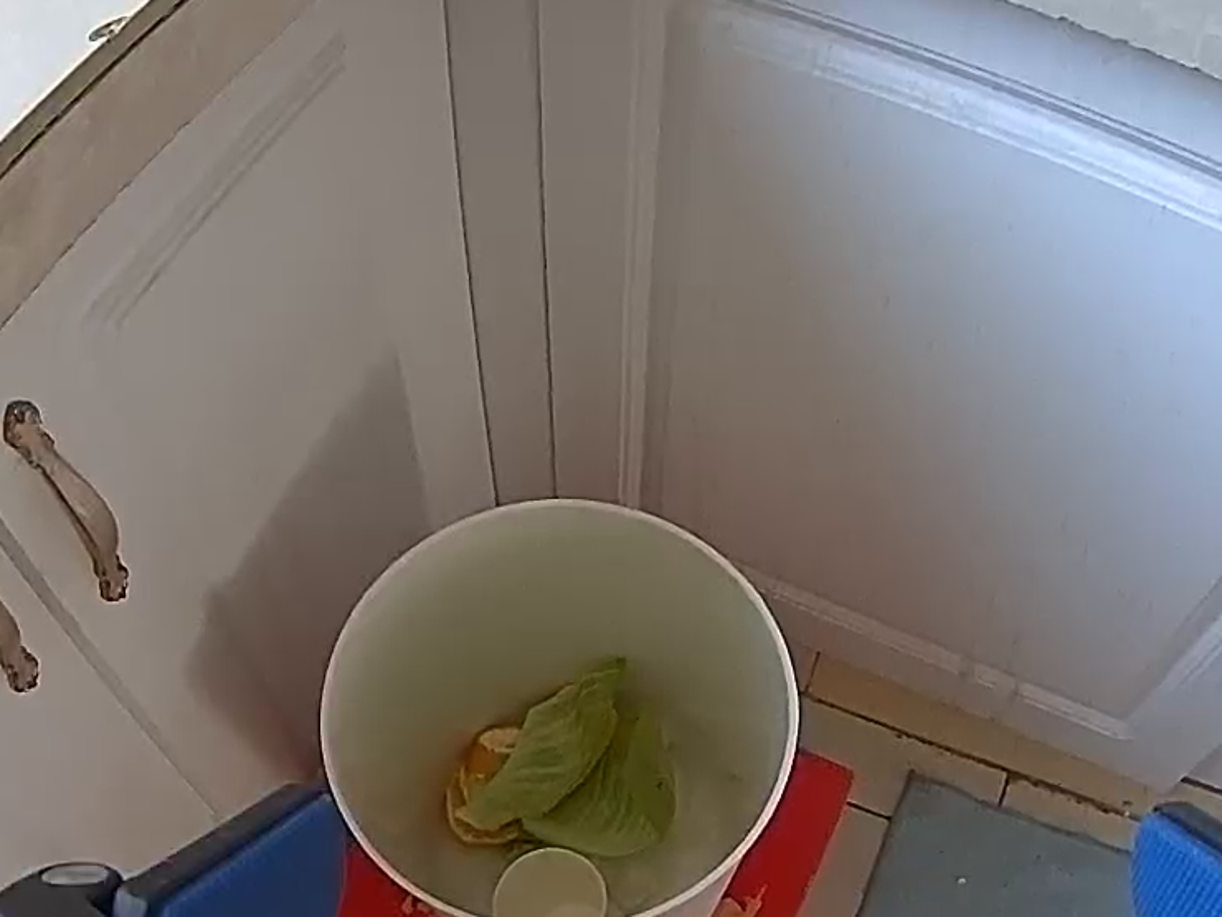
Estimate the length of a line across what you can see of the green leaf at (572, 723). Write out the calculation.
Real span: about 14.2 cm
Opposite edges: (499, 830), (619, 657)
Apparent span = sqrt((619 - 499)^2 + (830 - 657)^2) = 211 px
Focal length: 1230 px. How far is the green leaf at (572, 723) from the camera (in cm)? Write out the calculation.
Depth = focal length * real span / apparent span = 1230 * 14.2 / 211 = 82.8 cm
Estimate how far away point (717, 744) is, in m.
0.763
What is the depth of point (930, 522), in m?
0.856
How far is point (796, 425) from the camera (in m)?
0.828
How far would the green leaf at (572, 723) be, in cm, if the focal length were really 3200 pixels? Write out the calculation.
Depth = focal length * real span / apparent span = 3200 * 14.2 / 211 = 215.4 cm
